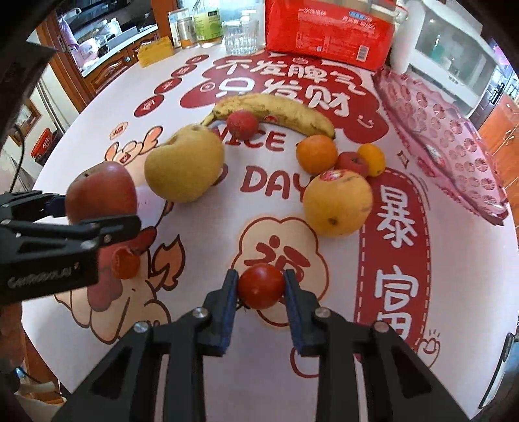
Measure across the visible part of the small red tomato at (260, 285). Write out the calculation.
Actual size ≈ 2.6 cm
Edges: (252, 265), (270, 307)
Size in the image = sqrt((270 - 252)^2 + (307 - 265)^2) = 46 px
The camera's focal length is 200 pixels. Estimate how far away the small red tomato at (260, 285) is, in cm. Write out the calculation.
Distance = focal length * actual size / size in the image = 200 * 2.6 / 46 = 11.3 cm
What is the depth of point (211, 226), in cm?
17.2
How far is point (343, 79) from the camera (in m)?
0.280
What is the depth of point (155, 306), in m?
0.145
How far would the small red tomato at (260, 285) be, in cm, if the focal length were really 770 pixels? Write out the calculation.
Distance = focal length * actual size / size in the image = 770 * 2.6 / 46 = 43.5 cm
